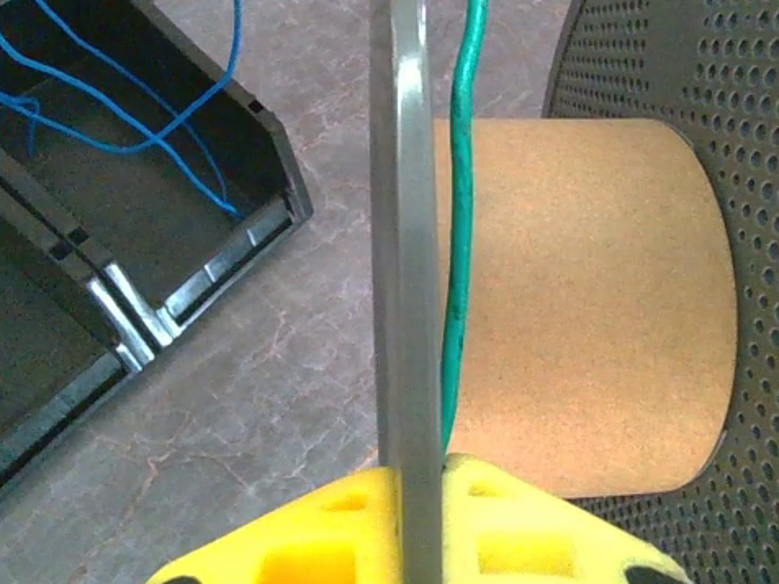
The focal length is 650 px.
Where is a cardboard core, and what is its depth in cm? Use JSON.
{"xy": [599, 365], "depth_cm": 11.0}
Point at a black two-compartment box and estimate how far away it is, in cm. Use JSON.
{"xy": [174, 251], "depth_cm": 37.6}
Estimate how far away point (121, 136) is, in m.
0.387
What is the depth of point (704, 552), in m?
0.119
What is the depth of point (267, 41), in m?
0.453
